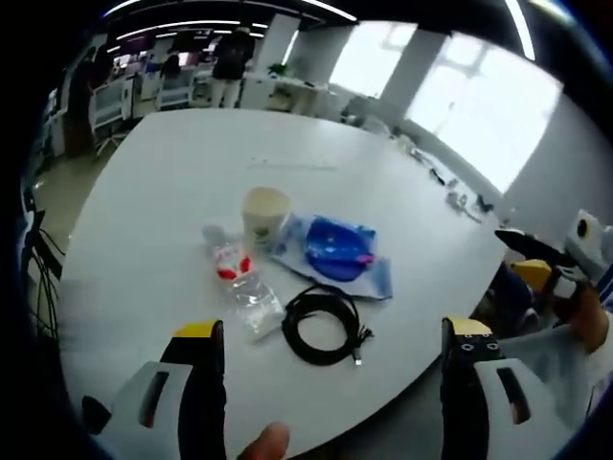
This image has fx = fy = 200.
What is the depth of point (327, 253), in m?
0.343
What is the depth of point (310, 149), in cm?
68.6
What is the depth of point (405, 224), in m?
0.551
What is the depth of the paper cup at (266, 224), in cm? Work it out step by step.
Real size ≈ 9.5 cm
Opposite edges: (266, 187), (266, 246)
Size in pixels = 246 - 187 = 59 px
Depth = focal length × real size / size in pixels = 200 × 9.5 / 59 = 32.2 cm
